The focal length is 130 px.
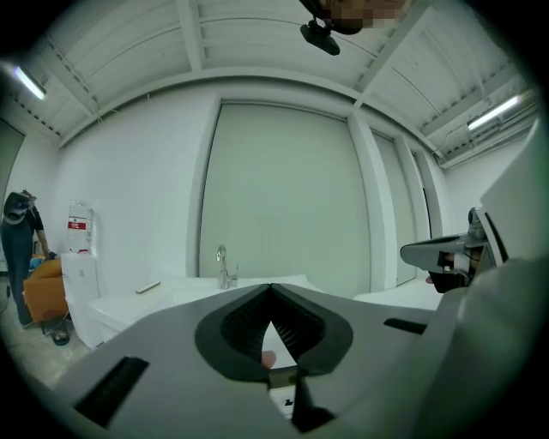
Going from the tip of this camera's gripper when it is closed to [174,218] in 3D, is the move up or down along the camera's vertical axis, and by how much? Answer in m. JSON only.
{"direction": "up", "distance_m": 0.059}

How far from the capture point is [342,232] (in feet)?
3.481

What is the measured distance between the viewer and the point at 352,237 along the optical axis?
107.1 cm

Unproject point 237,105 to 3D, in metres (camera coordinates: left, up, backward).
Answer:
(0.389, 1.255, -1.125)

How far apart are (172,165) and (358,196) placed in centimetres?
165.3

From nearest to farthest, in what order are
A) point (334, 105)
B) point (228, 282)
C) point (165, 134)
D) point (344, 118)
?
point (228, 282), point (165, 134), point (334, 105), point (344, 118)

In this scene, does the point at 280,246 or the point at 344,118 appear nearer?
the point at 280,246

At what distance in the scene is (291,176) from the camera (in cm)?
106.4

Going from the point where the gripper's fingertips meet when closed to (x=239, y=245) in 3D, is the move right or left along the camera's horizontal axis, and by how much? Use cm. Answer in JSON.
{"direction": "left", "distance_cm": 24.5}

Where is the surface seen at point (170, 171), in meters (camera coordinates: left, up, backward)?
(0.740, 0.348, -0.764)

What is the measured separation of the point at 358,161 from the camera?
4.068 feet

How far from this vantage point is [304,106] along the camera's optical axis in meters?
1.222

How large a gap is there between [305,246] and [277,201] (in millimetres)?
415

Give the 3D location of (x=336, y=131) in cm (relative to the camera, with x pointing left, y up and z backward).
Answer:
(-75.4, 103.4, -126.8)

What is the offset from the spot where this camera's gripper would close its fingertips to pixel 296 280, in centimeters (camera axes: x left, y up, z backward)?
(-14.3, -34.2, -66.6)

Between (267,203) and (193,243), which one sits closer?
(193,243)

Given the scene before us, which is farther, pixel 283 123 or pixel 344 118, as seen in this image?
pixel 344 118

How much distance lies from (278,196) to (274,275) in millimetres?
605

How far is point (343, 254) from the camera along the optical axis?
1.031 metres

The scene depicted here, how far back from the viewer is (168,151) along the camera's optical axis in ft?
2.567

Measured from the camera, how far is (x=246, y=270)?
2.900 ft

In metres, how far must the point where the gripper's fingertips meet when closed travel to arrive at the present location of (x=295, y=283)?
0.750

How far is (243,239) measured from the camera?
918mm

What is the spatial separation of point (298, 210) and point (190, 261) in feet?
2.834

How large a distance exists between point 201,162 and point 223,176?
20.6 cm

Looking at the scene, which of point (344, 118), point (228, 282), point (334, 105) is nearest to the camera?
point (228, 282)

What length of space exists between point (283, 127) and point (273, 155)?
0.394 m
